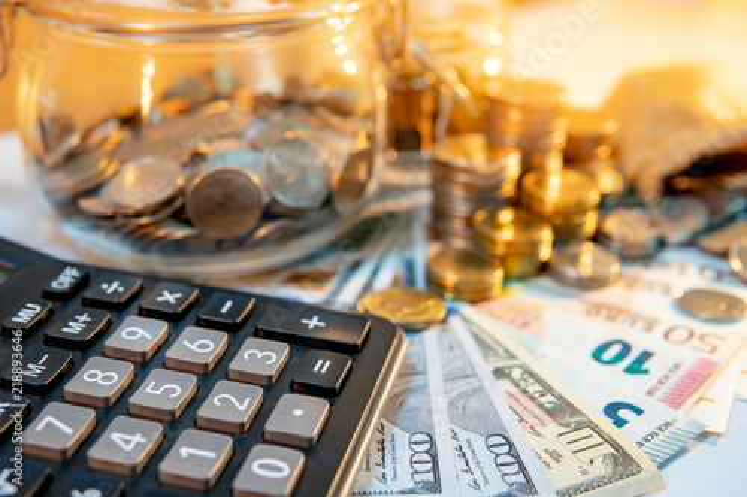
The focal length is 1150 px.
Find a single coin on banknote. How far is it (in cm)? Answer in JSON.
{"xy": [405, 306], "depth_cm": 30.2}
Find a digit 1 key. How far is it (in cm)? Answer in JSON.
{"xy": [196, 460], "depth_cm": 22.8}
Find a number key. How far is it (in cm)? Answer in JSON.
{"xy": [126, 447], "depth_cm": 23.0}
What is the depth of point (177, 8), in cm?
27.9
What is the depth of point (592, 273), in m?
0.319
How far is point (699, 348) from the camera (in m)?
0.291
